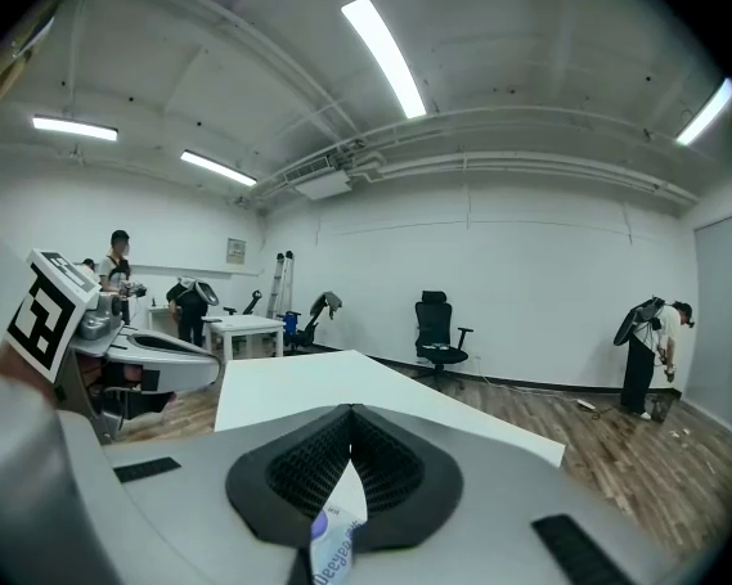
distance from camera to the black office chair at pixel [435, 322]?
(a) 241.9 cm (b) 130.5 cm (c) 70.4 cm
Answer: (a)
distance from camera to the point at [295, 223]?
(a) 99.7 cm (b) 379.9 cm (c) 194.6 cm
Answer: (b)
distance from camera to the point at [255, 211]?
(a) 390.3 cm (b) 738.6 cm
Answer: (a)
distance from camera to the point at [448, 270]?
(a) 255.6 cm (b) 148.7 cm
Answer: (a)
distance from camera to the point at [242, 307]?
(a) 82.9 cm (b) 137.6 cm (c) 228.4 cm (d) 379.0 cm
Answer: (d)
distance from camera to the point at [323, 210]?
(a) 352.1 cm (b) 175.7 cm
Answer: (a)
